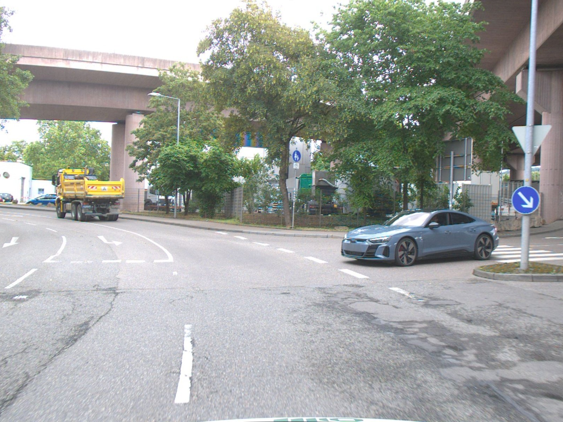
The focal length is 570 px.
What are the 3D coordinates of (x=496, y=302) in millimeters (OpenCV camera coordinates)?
(3423, 1381, 8996)

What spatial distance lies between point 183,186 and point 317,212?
380 inches

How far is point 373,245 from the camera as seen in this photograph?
1435 cm

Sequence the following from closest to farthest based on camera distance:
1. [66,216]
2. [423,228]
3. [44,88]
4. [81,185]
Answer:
[423,228], [81,185], [66,216], [44,88]

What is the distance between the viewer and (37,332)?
22.5 feet

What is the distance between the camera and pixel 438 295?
9698 millimetres

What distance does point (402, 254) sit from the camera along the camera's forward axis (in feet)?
46.8

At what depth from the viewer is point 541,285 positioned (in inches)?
428

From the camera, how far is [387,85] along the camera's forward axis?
3038 centimetres

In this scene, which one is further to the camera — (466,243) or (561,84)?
(561,84)

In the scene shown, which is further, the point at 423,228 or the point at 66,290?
the point at 423,228

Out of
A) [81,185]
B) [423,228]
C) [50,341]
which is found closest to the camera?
[50,341]

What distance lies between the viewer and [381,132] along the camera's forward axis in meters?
29.8

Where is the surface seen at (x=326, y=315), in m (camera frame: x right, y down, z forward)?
(0.63, 1.40, 8.04)

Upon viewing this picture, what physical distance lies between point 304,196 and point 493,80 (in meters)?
13.1

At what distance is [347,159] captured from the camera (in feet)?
98.3

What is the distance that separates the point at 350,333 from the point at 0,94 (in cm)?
2369

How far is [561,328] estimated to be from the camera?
727 centimetres

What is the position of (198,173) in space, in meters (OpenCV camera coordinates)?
(-5.85, -2.50, 40.16)

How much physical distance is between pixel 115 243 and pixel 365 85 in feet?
49.1

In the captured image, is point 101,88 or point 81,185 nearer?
point 81,185

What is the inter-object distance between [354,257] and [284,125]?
17.1 metres

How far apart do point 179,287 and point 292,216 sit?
2646 centimetres
